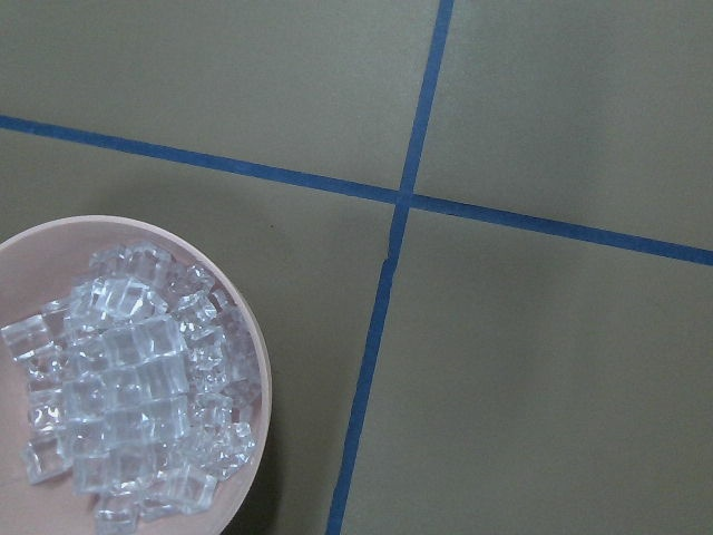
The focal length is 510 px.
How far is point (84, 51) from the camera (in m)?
0.40
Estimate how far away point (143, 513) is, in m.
0.32
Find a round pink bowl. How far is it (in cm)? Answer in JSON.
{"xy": [40, 261], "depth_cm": 31.1}
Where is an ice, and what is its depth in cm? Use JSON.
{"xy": [42, 459], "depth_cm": 32.8}
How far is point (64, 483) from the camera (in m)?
0.33
